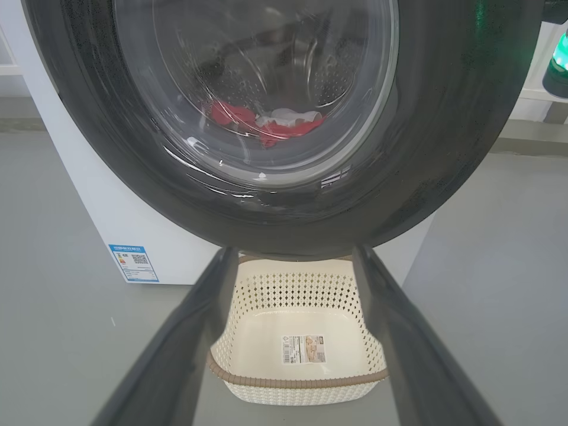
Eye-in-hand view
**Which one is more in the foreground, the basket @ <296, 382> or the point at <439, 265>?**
The basket @ <296, 382>.

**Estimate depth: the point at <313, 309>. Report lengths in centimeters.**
About 58 centimeters.

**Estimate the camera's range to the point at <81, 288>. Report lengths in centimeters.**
About 63 centimeters.

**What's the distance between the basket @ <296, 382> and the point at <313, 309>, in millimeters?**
About 233 millimeters.

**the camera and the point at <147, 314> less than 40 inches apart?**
Yes.

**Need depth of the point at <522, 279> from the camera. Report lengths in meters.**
About 0.65 meters.

